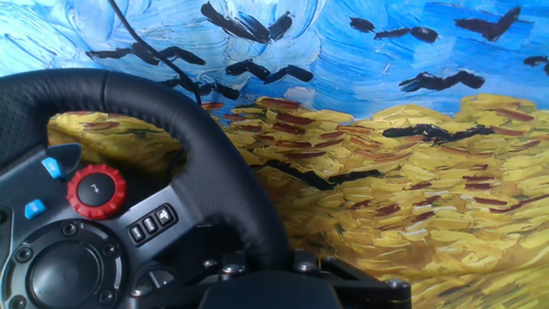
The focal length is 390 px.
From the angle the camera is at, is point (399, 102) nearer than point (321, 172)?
Yes

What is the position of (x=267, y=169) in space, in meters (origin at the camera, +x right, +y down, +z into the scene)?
(-0.009, 0.018, 0.368)

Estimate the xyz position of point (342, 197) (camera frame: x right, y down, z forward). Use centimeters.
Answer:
(6.5, 4.7, 38.2)

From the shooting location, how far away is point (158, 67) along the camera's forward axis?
0.322m

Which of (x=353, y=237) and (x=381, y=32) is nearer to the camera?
(x=381, y=32)

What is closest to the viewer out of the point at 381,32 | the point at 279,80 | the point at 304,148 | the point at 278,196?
the point at 381,32

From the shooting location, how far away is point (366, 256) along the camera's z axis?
1.379 ft

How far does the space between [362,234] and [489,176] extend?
0.132m

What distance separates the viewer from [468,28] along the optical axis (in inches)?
11.48

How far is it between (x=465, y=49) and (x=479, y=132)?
7.6cm

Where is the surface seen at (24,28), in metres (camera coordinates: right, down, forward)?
(-0.199, -0.096, 0.307)

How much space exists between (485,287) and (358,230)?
0.153m

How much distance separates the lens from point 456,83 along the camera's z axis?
0.314 meters

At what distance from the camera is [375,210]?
389mm

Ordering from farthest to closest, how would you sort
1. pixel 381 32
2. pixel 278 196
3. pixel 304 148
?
pixel 278 196 → pixel 304 148 → pixel 381 32

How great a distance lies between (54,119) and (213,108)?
5.43 inches

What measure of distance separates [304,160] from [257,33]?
0.122m

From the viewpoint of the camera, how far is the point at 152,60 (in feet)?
1.047

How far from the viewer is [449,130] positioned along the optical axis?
333 millimetres

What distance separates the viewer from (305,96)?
1.080 ft

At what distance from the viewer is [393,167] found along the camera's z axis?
359 mm

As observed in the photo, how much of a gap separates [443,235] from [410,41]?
20.9 centimetres
